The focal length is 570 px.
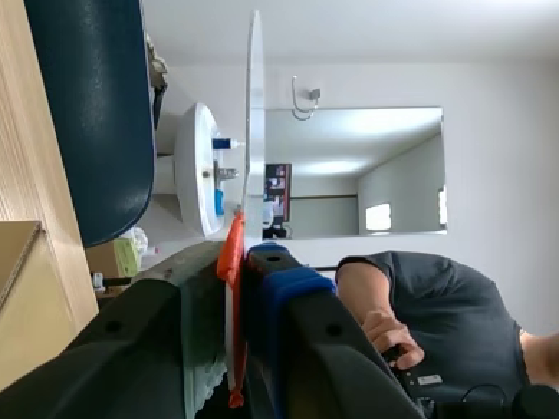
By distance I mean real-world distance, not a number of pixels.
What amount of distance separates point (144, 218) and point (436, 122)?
1.358 m

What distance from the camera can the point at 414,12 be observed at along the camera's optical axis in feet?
6.862

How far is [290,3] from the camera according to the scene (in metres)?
2.025

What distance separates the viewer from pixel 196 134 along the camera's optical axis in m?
2.188

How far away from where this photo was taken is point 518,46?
2.395 meters

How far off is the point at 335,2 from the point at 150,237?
1157 millimetres

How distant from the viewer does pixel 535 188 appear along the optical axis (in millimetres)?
2515

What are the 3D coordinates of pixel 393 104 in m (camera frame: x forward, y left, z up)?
(2.528, -0.506, 0.467)

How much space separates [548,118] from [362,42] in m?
0.935

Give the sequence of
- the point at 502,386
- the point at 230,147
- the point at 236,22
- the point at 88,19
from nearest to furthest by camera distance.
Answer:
1. the point at 88,19
2. the point at 502,386
3. the point at 236,22
4. the point at 230,147

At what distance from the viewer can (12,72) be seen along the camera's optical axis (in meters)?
0.421

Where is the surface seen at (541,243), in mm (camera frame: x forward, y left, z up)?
(2501, -1183, -153)

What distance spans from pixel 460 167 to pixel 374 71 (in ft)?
1.891

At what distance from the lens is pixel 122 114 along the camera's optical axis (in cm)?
57.4

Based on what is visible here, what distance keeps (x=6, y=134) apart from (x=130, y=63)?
193mm

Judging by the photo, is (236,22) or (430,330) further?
(236,22)

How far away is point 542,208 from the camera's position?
2.509 meters

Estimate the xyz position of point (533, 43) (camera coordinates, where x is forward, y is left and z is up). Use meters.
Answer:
(2.362, -1.065, 0.693)

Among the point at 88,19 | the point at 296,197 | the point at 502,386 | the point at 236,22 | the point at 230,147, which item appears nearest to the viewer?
the point at 88,19

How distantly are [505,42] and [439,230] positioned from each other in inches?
33.14

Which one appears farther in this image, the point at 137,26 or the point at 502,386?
the point at 502,386

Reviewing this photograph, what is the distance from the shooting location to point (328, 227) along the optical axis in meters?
2.775
